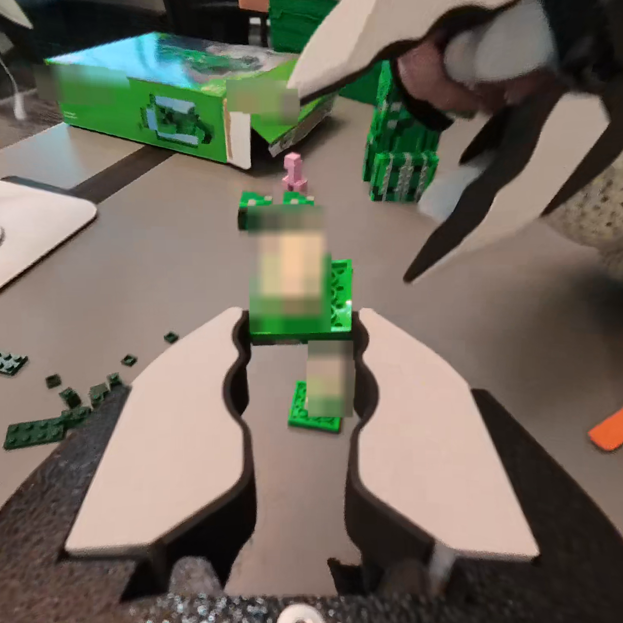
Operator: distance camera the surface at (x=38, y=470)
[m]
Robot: 0.070
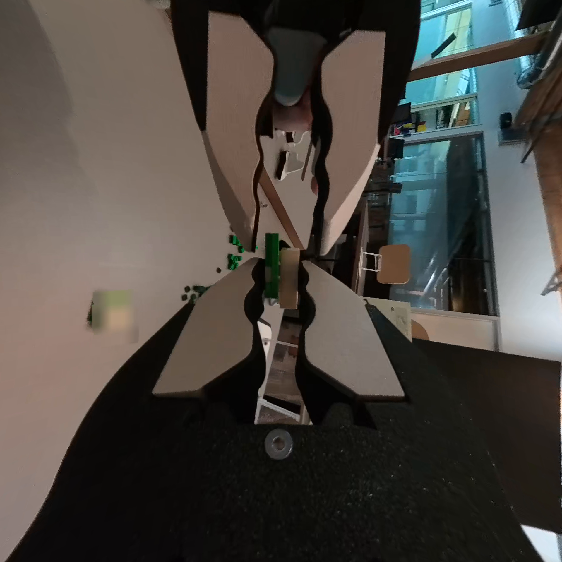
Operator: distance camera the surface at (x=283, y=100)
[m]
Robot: 0.134
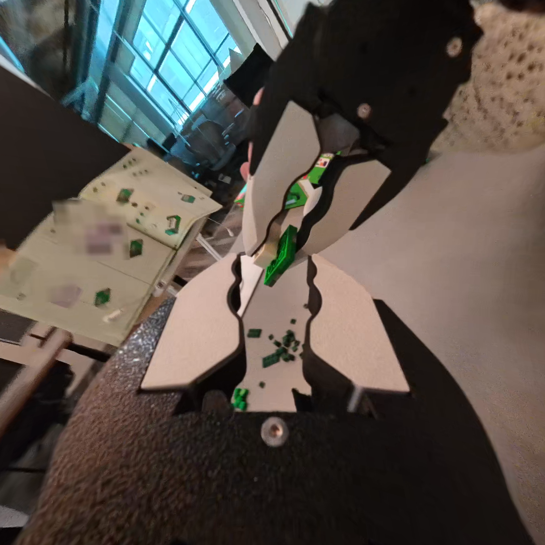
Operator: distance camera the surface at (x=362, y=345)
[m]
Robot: 0.074
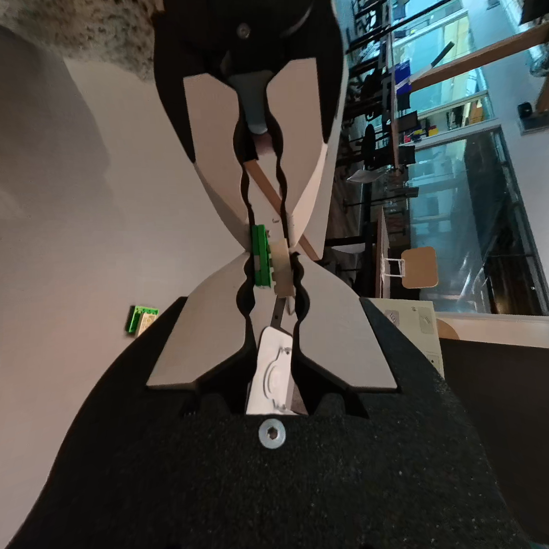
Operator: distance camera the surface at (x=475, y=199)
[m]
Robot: 3.969
